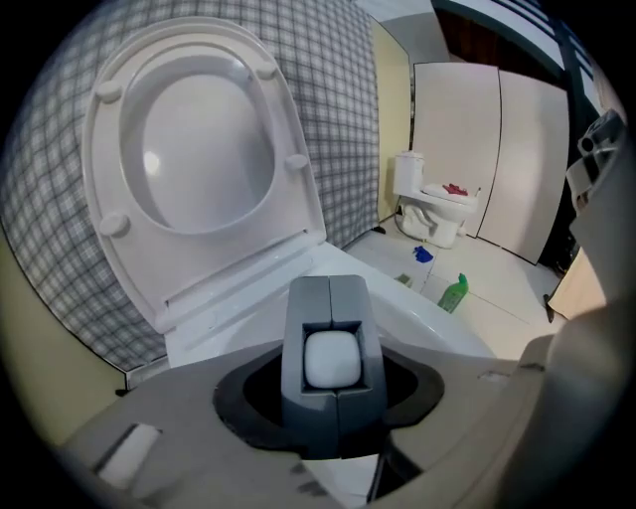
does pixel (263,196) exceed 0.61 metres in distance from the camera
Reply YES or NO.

NO

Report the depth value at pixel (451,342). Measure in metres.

Its depth is about 0.138 metres.

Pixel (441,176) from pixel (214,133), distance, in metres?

They're about 1.828 metres apart.

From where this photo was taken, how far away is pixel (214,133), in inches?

That's 7.0 inches.

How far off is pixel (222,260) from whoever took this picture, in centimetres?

Pixel (222,260) sits about 20.9 centimetres away.

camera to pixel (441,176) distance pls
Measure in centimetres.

It's roughly 118.1 centimetres from the lens.

